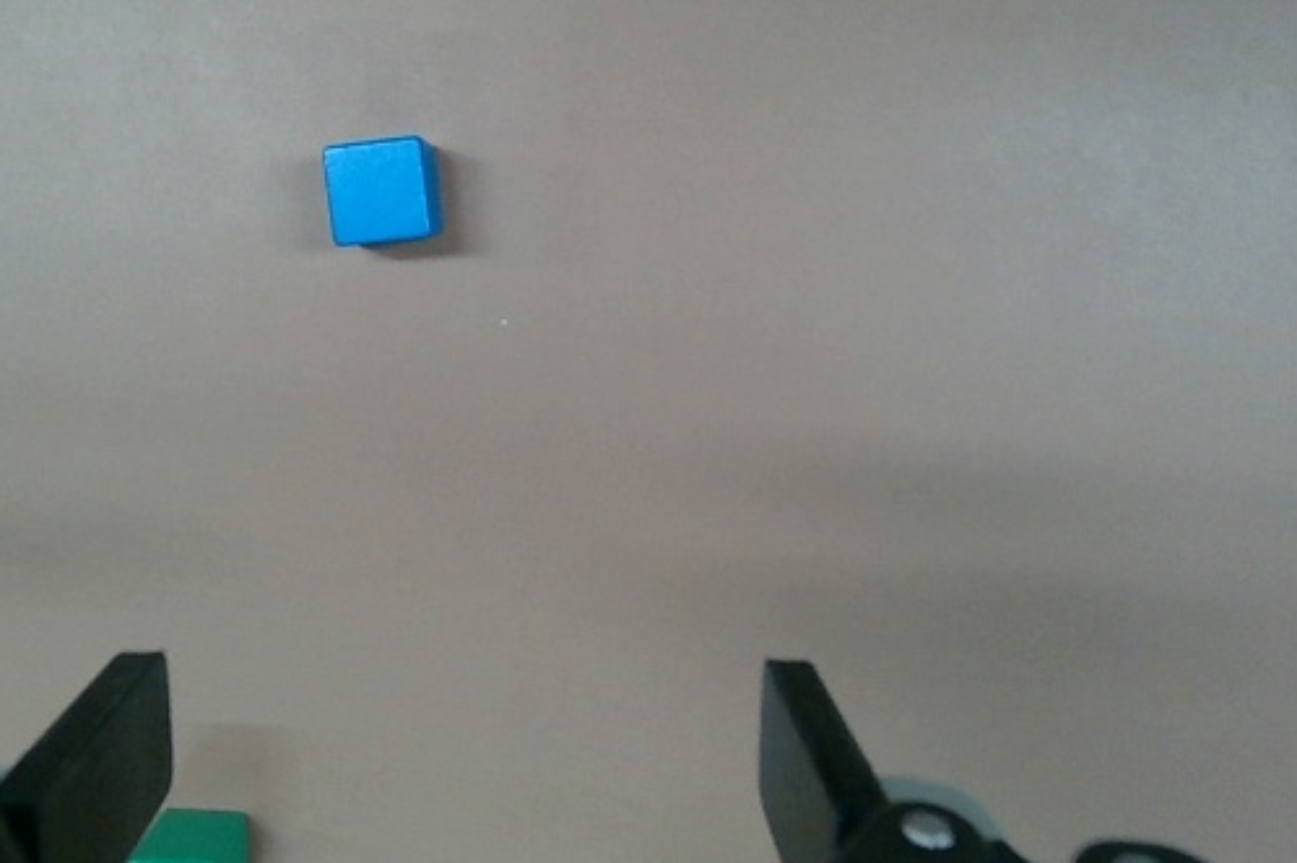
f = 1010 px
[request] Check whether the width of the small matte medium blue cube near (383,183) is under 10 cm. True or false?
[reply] True.
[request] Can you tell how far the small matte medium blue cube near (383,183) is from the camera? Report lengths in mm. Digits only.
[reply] 495
